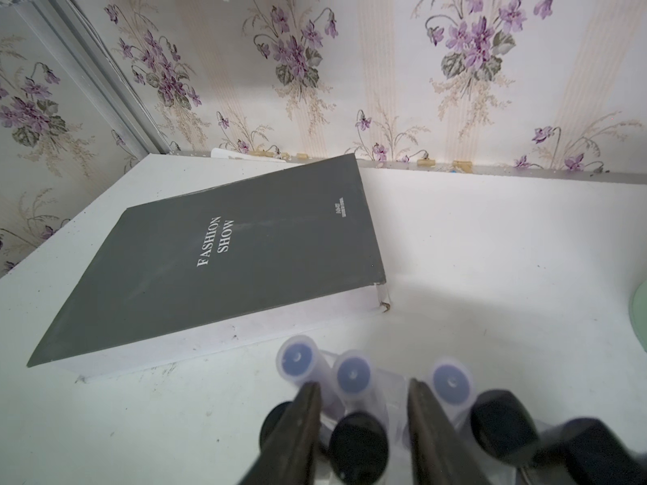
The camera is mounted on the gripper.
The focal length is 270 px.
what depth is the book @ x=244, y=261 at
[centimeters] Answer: 23.0 centimeters
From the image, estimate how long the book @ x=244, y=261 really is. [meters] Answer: 0.269 meters
